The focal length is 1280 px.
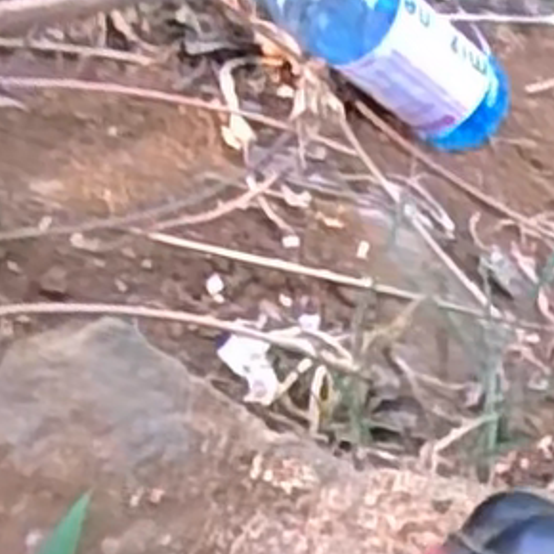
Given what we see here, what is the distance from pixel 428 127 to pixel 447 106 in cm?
1.8

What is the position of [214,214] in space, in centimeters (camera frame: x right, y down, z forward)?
(-2.9, -3.0, 61.5)

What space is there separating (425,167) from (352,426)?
20.6cm

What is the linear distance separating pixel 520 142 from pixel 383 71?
0.372ft

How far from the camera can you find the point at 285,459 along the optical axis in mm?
468

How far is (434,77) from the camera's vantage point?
0.702 m

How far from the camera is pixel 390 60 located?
0.685 m

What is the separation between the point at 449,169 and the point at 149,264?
0.693 feet

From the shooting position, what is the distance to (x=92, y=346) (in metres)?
0.486

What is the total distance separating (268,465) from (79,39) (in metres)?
0.316

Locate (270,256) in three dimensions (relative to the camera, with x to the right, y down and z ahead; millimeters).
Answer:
(-3, -10, 617)

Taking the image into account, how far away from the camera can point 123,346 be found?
1.595 ft

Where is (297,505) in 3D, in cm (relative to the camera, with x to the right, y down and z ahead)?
(0.8, 8.0, 46.2)

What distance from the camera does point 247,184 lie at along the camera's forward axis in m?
0.647

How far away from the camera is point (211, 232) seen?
0.624m

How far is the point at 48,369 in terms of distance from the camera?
0.480 meters

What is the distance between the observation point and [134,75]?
69.2 centimetres
